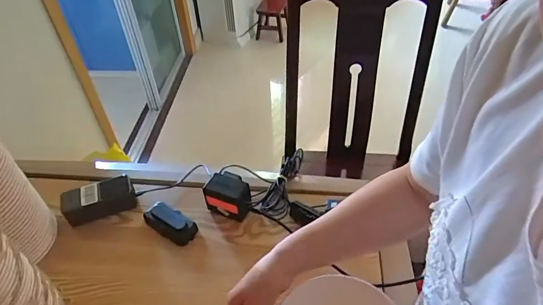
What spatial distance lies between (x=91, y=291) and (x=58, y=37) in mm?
1174

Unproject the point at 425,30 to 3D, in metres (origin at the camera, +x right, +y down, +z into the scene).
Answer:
(0.443, -0.349, 1.114)

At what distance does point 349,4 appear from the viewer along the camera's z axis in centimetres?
104.8

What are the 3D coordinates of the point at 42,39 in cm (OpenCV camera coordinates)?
(-83.5, -41.4, 138.8)

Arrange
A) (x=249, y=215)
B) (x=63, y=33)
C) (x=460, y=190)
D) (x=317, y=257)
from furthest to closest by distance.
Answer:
(x=63, y=33) → (x=249, y=215) → (x=317, y=257) → (x=460, y=190)

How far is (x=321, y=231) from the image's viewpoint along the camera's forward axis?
48.1 cm

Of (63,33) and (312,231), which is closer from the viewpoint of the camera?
(312,231)

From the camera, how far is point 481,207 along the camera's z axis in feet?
0.99

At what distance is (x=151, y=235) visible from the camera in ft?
2.36

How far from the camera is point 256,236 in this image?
0.71m

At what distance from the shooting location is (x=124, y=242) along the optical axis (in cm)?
71.0

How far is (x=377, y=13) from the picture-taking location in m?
1.07

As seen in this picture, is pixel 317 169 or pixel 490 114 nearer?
pixel 490 114

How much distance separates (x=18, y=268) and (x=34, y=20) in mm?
1135

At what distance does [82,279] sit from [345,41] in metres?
0.88

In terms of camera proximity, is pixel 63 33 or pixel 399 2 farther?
pixel 63 33

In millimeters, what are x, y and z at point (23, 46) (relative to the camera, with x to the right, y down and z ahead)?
(-884, -377, 1354)

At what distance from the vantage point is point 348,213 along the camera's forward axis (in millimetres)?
483

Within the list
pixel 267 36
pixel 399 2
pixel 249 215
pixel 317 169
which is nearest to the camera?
pixel 249 215

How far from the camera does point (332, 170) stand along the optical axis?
1343 millimetres

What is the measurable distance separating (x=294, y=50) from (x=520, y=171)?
3.145ft

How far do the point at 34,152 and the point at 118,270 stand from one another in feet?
3.49

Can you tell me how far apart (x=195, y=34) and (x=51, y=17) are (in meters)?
1.18
